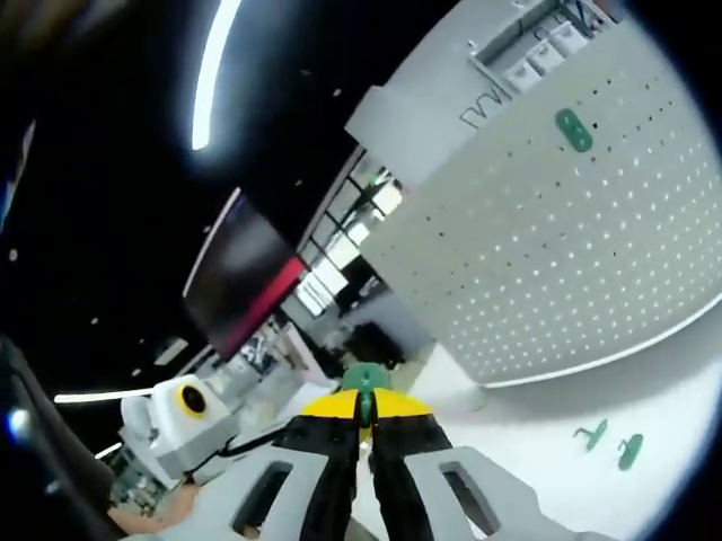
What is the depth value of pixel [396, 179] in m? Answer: About 2.68 m.
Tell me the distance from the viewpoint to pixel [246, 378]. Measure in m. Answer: About 4.25 m.
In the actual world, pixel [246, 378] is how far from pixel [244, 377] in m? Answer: About 0.06 m.
